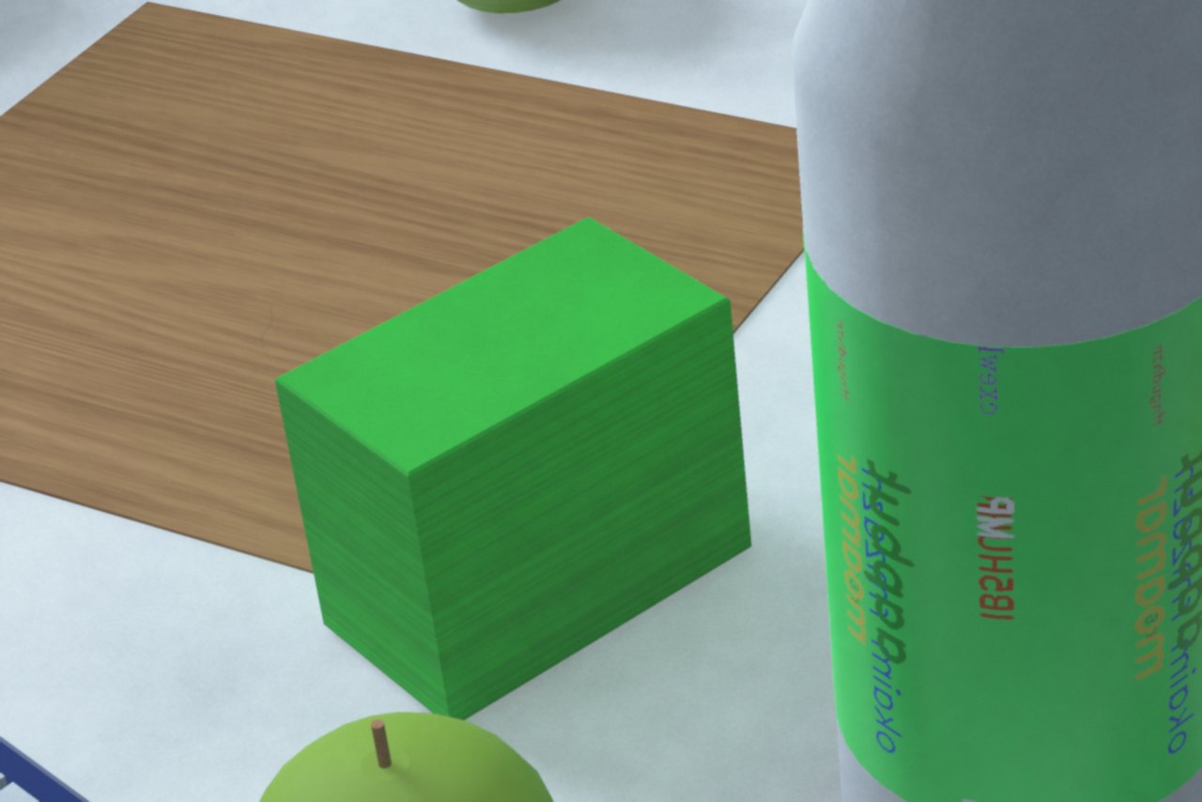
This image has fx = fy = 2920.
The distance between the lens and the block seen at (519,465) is 61.7 cm.
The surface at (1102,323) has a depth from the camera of 47.6 cm.
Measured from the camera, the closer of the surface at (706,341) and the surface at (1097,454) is the surface at (1097,454).
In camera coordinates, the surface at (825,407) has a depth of 51.8 cm.
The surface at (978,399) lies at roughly 48.6 cm from the camera.
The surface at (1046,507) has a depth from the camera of 49.7 cm.
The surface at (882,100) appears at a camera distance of 46.4 cm.
